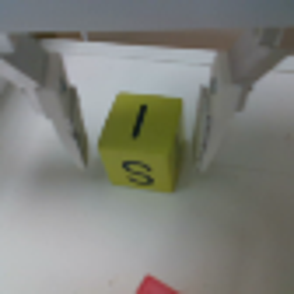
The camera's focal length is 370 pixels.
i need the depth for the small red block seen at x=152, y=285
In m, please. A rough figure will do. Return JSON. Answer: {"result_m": 0.13}
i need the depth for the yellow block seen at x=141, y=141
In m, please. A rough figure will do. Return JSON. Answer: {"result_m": 0.17}
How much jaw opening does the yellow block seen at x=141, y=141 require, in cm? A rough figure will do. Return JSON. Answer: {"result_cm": 4}
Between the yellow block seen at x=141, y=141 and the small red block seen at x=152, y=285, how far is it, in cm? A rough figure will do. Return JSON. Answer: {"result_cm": 6}
